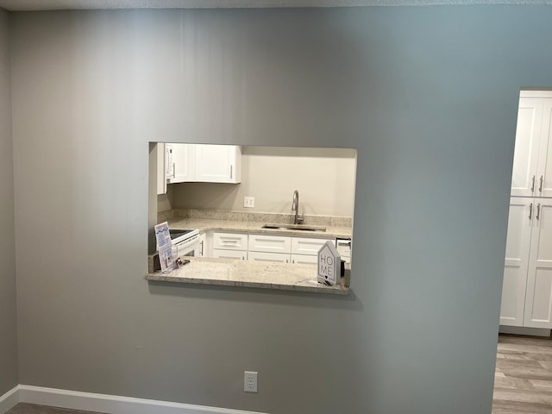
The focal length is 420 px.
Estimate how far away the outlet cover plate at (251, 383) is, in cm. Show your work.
Edges: (250, 371), (250, 392)
Actual size ≈ 12.8 cm
Size in pixels = 392 − 371 = 21 px
Depth = focal length × actual size / size in pixels = 420 × 12.8 / 21 = 256.0 cm
